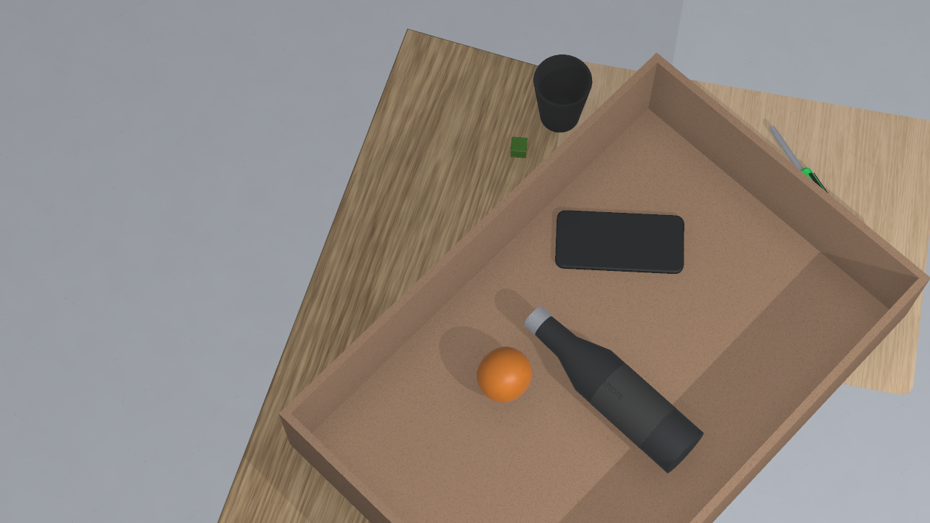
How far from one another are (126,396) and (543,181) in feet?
3.452

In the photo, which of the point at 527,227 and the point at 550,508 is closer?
the point at 550,508

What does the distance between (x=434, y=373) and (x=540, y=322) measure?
13.6cm

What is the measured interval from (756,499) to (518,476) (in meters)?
0.861

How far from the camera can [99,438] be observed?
2.751 m

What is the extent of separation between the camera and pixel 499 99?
2.127 meters

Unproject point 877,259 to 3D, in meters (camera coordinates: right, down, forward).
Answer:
(0.459, -0.002, 1.952)

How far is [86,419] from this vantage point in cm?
276.3

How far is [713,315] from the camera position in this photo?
201.9 cm

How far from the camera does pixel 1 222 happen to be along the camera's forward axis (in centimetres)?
288.9

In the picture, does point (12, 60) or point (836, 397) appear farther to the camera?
point (12, 60)

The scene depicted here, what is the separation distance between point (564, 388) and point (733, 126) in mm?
353

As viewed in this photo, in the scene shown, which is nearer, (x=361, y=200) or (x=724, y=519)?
(x=361, y=200)

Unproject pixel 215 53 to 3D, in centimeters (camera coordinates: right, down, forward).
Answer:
(-42.8, -35.7, 300.2)

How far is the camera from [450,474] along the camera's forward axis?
1.952m

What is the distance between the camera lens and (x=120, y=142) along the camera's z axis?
9.649ft

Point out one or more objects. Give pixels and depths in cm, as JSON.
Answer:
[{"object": "cup", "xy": [561, 91], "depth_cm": 211.0}, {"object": "cube", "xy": [519, 147], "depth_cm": 208.3}]

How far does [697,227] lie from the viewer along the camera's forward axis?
206.0 cm
